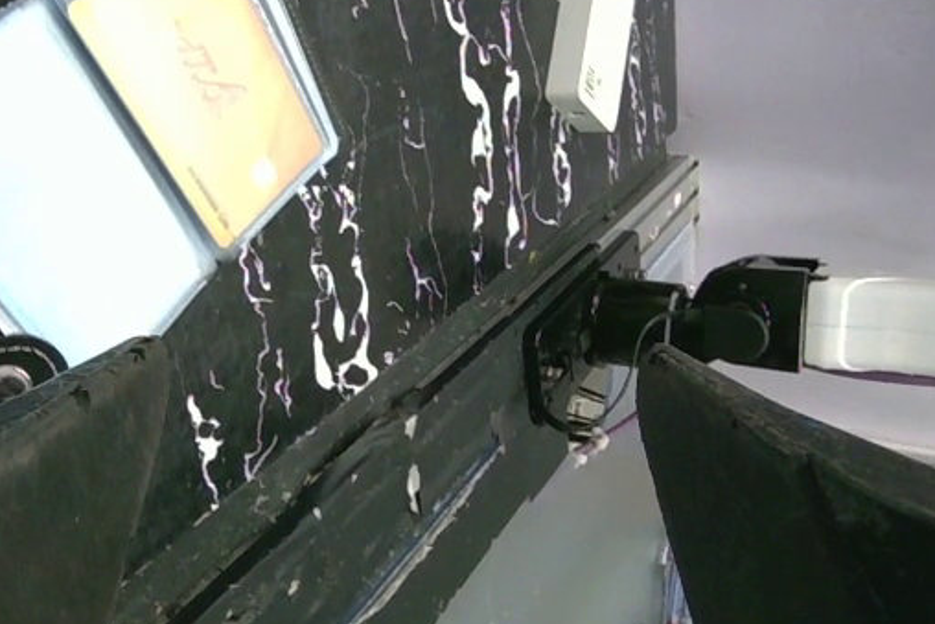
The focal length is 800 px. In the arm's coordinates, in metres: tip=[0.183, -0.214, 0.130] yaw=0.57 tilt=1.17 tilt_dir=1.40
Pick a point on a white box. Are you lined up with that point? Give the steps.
White box: at (584, 85)
Going straight down, the gripper lands at: (50, 297)
Error right in the picture ≈ 0.350 m
Error up in the picture ≈ 0.079 m
Picture right, in the arm's axes = (cos(yaw), sin(yaw)) = (cos(0.57), sin(0.57)) = (0.842, 0.540)
Picture up, in the arm's axes = (-sin(yaw), cos(yaw)) = (-0.540, 0.842)
Move = error right × picture right + error up × picture up = 0.350 × (0.842, 0.540) + 0.079 × (-0.540, 0.842) = (0.252, 0.256) m
Goal = tip + move = (0.183, -0.214) + (0.252, 0.256) = (0.435, 0.042) m
Length of the move = √(0.252² + 0.256²) = 0.359 m
Lined up (within 0.02 m)? 0.359 ≥ 0.02, so no
